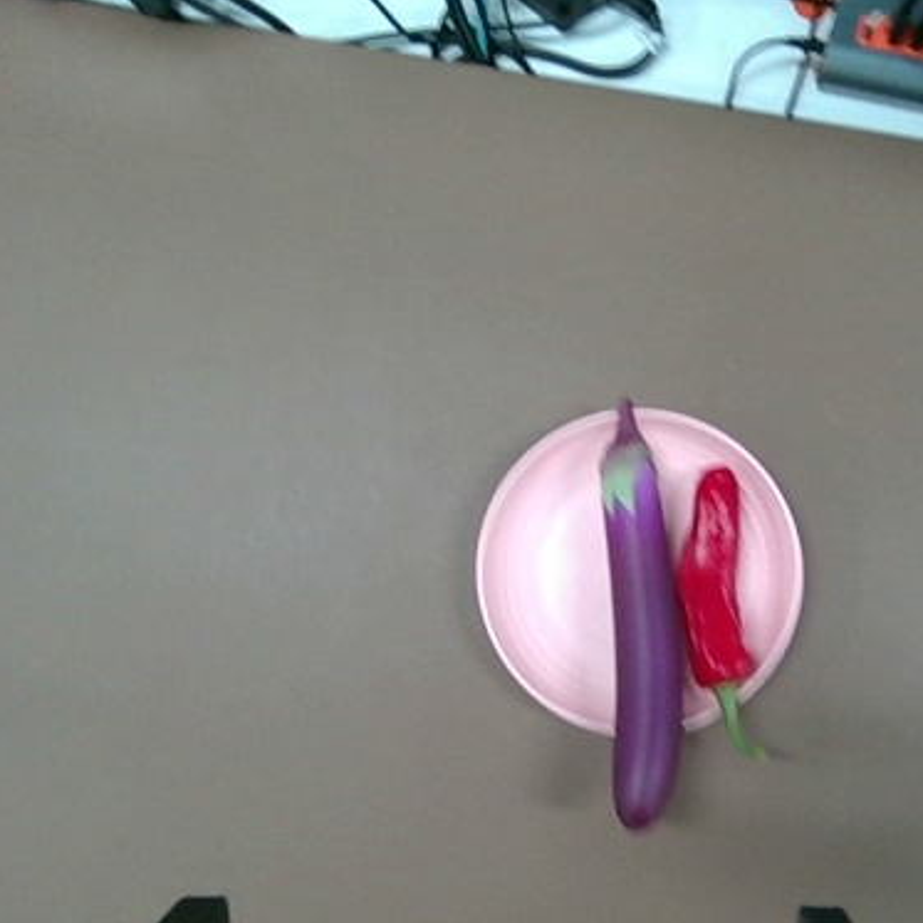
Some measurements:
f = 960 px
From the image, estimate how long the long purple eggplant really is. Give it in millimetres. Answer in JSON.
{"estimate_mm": 235}
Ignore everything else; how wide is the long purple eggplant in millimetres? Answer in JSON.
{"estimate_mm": 38}
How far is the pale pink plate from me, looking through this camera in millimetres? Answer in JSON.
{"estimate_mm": 609}
